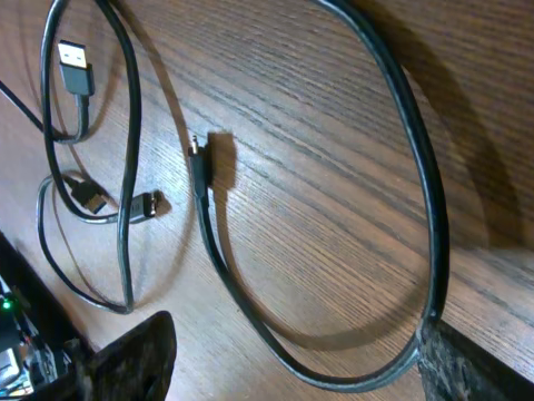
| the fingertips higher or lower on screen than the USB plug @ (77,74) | lower |
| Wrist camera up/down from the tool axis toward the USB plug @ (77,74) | up |
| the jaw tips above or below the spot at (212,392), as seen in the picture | above |
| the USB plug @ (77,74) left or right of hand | left |
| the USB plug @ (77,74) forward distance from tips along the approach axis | 15 cm |
